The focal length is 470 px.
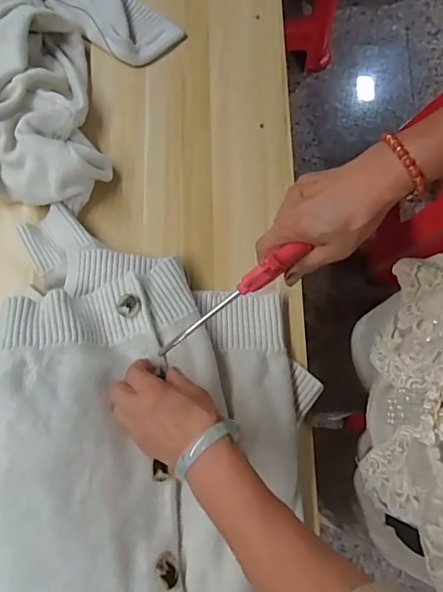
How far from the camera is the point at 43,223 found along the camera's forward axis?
579 mm

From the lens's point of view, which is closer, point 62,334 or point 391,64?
point 62,334

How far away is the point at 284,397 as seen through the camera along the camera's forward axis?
1.791 feet

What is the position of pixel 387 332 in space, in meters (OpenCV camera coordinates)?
(0.158, 0.032, 0.483)

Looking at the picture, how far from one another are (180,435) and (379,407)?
19.3 cm

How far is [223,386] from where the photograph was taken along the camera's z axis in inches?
20.90

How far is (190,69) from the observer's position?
2.087ft

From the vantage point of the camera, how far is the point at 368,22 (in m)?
1.481

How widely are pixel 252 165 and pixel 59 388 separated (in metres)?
0.374

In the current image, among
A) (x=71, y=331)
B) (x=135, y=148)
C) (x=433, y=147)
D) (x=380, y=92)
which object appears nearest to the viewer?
(x=433, y=147)

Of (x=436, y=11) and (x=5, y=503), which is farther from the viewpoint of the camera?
(x=436, y=11)

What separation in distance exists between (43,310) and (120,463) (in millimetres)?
178

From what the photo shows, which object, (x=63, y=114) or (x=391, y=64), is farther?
(x=391, y=64)

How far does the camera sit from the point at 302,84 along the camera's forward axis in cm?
143.6

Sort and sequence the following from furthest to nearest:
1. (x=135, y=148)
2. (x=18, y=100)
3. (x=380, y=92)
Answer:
(x=380, y=92) > (x=135, y=148) > (x=18, y=100)

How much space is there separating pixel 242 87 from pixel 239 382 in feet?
1.324

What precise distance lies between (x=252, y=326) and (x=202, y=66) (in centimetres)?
37.4

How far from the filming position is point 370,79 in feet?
4.743

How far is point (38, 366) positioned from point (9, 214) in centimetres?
24.3

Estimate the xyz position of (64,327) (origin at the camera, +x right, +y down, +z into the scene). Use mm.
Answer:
(-168, 31, 488)

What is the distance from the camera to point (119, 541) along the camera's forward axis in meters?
0.437

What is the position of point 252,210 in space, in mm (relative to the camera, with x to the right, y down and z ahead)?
(37, -118, 630)

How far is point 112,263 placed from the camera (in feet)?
1.791
